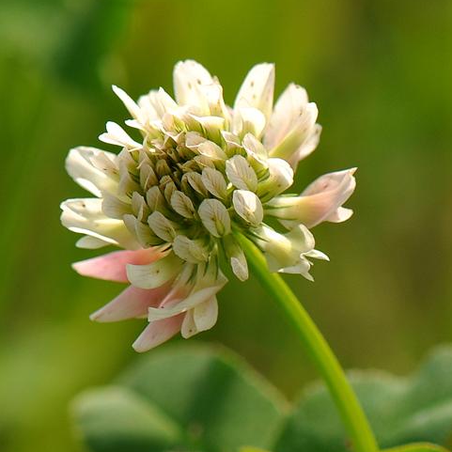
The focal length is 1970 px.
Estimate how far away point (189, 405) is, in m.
0.212
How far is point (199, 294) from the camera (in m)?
0.157
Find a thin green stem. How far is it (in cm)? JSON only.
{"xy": [315, 352], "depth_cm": 16.2}
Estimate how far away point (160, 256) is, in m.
0.162
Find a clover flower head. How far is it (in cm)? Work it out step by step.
Pixel: (199, 196)
Opposite edges: (93, 314), (314, 104)
Span in pixels = √((314 − 93)² + (314 − 104)²) = 305 px
Physical span ≈ 2.5 cm
Distance = focal length × physical span / span in pixels = 1970 × 2.5 / 305 = 16.1 cm
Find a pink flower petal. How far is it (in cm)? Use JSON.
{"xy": [115, 263], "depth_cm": 16.5}
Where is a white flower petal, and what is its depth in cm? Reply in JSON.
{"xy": [316, 200], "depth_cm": 16.2}
